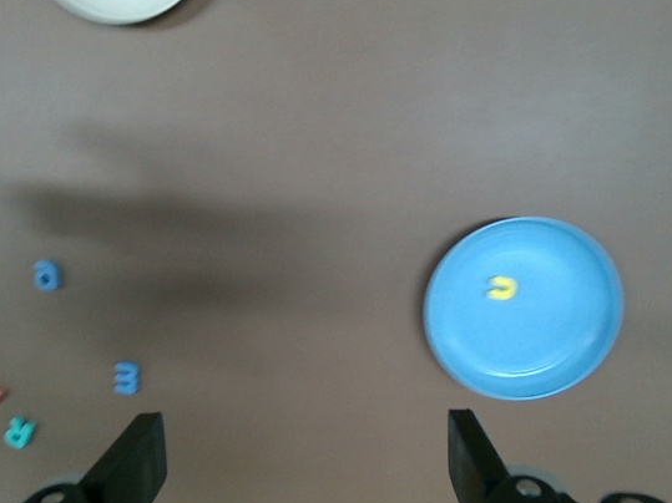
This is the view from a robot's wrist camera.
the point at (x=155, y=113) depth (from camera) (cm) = 51.5
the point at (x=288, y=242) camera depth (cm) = 52.9
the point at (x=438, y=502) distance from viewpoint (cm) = 57.3
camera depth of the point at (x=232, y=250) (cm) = 53.5
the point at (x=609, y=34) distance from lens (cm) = 46.7
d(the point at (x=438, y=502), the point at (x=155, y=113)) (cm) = 54.9
